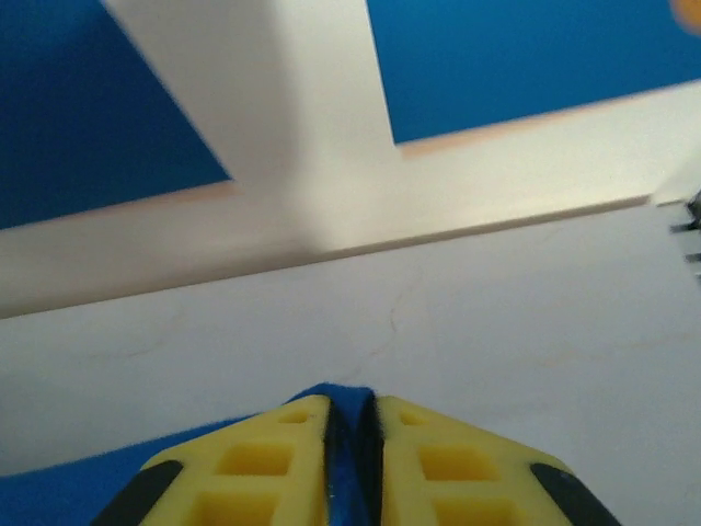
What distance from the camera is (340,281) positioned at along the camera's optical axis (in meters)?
0.406

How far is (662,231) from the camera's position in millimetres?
361

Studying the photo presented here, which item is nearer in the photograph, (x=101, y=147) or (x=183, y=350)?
(x=101, y=147)

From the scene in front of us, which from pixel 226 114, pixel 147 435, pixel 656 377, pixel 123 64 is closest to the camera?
pixel 123 64

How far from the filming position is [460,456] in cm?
7.2

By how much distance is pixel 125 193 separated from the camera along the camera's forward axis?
322 mm

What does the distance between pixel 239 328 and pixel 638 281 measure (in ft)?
1.137

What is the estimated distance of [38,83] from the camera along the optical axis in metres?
0.238

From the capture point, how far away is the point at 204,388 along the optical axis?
1.263 ft

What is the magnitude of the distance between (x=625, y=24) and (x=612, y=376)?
0.771ft

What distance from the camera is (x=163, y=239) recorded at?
0.379m

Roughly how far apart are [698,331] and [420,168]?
241 millimetres

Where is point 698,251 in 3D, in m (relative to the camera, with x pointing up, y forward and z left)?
(0.010, 0.365, -0.299)

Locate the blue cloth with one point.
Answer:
(348, 461)

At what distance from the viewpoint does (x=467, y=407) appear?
33.0 cm

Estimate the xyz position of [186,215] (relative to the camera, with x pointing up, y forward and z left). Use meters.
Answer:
(0.039, 0.352, 0.132)

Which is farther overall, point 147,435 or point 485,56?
point 147,435

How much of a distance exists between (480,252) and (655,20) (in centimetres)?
20.5
